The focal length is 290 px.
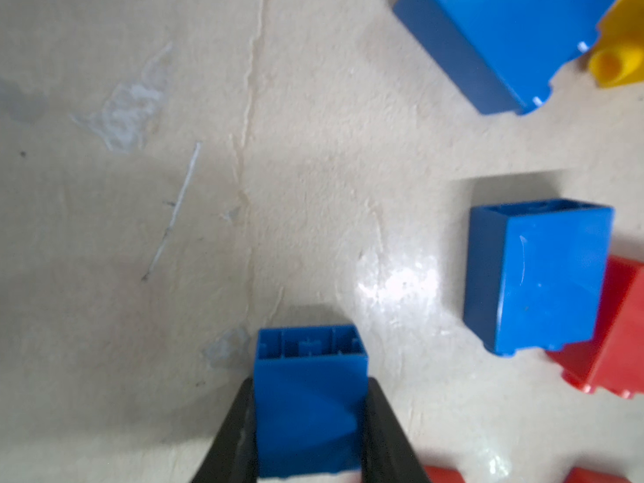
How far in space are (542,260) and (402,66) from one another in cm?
6.3

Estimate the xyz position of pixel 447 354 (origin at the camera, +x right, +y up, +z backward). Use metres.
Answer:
(0.044, -0.037, -0.106)

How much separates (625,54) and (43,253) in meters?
0.16

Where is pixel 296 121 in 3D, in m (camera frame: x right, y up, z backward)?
(-0.007, 0.031, -0.078)

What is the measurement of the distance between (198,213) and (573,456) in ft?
0.56

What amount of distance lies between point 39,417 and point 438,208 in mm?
137

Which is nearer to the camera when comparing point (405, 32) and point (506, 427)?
point (405, 32)

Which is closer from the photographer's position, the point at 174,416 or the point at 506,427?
the point at 174,416

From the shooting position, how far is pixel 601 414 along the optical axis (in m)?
0.12

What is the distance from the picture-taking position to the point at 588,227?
0.08m

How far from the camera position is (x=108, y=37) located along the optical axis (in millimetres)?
68

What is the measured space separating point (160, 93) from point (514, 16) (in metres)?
0.09

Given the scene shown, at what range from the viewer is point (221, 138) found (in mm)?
77

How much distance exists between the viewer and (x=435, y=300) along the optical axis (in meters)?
0.10

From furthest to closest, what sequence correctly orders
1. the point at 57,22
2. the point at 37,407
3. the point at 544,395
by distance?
the point at 544,395 → the point at 37,407 → the point at 57,22

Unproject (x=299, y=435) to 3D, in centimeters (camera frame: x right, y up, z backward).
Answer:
(-0.7, -5.1, -8.5)

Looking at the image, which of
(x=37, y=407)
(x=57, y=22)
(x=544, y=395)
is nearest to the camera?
(x=57, y=22)

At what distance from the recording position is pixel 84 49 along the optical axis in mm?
68

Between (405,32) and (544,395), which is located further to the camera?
(544,395)

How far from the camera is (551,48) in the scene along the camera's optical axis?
0.07 metres

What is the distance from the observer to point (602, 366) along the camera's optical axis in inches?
3.80

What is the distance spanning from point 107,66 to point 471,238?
0.11 metres

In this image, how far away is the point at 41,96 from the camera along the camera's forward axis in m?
0.07
